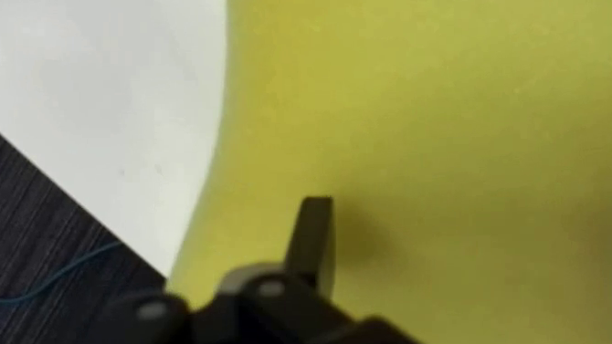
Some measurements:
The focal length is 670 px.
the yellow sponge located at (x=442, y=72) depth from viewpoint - 160 mm
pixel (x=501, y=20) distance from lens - 155 mm
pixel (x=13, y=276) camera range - 1157 mm
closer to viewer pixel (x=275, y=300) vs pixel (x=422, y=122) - pixel (x=275, y=300)
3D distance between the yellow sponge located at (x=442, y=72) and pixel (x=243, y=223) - 64 mm
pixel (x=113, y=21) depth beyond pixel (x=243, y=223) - 63 mm
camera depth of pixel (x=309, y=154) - 171 mm
